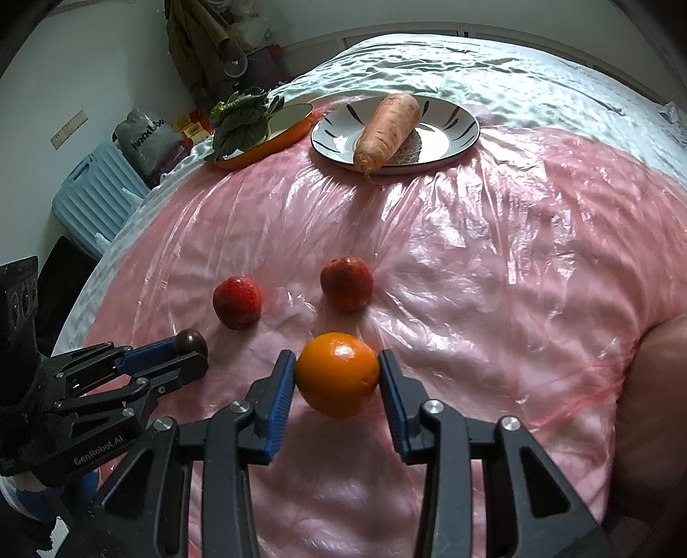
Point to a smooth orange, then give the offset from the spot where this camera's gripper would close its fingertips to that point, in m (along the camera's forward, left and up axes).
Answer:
(338, 374), offset (-0.028, 0.000, 0.002)

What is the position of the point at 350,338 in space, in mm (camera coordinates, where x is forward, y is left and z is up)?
(115, -6, -22)

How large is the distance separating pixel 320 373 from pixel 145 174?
152.2 cm

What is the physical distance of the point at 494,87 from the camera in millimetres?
279

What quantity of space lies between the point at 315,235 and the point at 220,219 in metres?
0.105

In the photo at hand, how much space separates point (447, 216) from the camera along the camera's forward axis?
0.168 meters

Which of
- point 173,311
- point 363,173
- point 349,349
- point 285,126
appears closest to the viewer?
point 349,349

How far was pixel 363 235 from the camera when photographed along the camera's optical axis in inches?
7.18

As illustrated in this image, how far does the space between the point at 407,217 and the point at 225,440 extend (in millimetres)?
172

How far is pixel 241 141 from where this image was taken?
12.20 inches

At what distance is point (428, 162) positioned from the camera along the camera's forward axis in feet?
0.652

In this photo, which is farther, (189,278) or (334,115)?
(334,115)

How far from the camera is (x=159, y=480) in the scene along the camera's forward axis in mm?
42

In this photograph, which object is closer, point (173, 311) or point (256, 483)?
point (256, 483)

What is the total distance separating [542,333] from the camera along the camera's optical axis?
11.1 cm

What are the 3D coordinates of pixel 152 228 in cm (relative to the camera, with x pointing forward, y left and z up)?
(28.3, 24.5, 7.8)

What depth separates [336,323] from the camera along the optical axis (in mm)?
157

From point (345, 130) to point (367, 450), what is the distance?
33.5 cm
